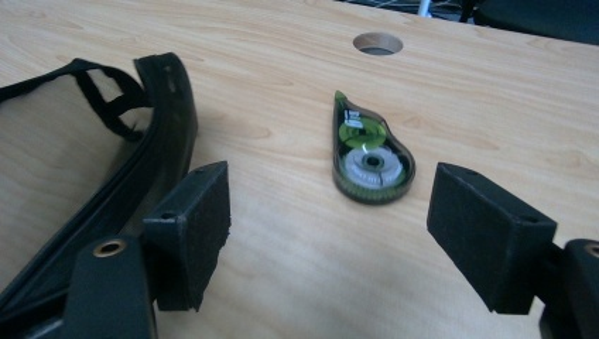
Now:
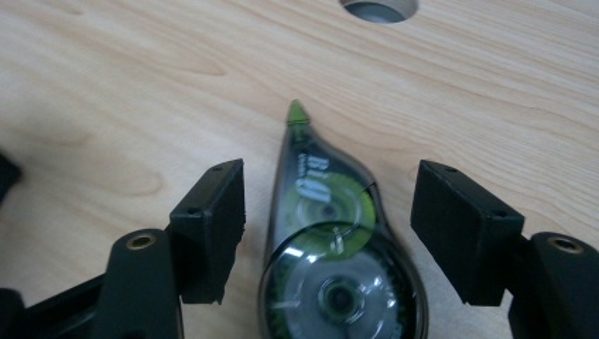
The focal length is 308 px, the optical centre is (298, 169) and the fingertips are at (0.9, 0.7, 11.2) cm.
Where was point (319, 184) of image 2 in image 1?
[356, 121]
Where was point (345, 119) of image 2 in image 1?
[365, 101]
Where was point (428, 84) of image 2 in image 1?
[411, 83]
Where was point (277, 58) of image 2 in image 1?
[322, 75]
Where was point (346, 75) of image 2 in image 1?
[363, 81]
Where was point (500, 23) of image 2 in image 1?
[454, 51]
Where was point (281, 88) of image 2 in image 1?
[327, 89]
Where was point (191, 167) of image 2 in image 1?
[283, 125]
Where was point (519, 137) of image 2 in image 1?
[466, 105]
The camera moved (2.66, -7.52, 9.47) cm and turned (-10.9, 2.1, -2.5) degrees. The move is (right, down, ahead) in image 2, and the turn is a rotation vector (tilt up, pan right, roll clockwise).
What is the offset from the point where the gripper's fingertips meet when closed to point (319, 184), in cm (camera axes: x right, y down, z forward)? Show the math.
Same point in image 1: (356, 121)
Lens distortion: small
Corrected for the turn = (356, 121) rotated by (10.9, -2.1, 2.5) degrees = (350, 61)
Disparity in y = 61 - 184 = -123 px
Pixels from centre = 61 - 169 = -108 px
Depth = (focal length · move down - pixels from centre · move ahead) / disparity = (308 · (-7.52) - (-108) · 9.47) / (-123) = (-2316.16 - (-1022.76)) / (-123) = -1293.4 / (-123) = 10.5 cm
Right of the camera = (x - centre x) · depth / focal length = (319 - 298) · 10.5 / 308 = 0.7 cm
Down from the camera = (y - centre y) · depth / focal length = (184 - 169) · 10.5 / 308 = 0.5 cm
Offset = (right, down, depth) - fingertips = (0.7, 0.5, 10.5) - (0.9, 0.7, 11.2) = (-0.2, -0.2, -0.7) cm
Between the fingers? yes
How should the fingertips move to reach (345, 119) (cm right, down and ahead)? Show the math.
Same point in image 1: (365, 101)
Lens distortion: small
Corrected for the turn = (365, 101) rotated by (10.9, -2.1, 2.5) degrees = (361, 40)
Disparity in y = 40 - 119 = -79 px
Pixels from centre = 40 - 169 = -129 px
Depth = (focal length · move down - pixels from centre · move ahead) / disparity = (308 · (-7.52) - (-129) · 9.47) / (-79) = (-2316.16 - (-1221.63)) / (-79) = -1094.53 / (-79) = 13.9 cm
Right of the camera = (x - centre x) · depth / focal length = (345 - 298) · 13.9 / 308 = 2.1 cm
Down from the camera = (y - centre y) · depth / focal length = (119 - 169) · 13.9 / 308 = -2.3 cm
Offset = (right, down, depth) - fingertips = (2.1, -2.3, 13.9) - (0.9, 0.7, 11.2) = (1.2, -3.0, 2.7) cm
Between the fingers? no
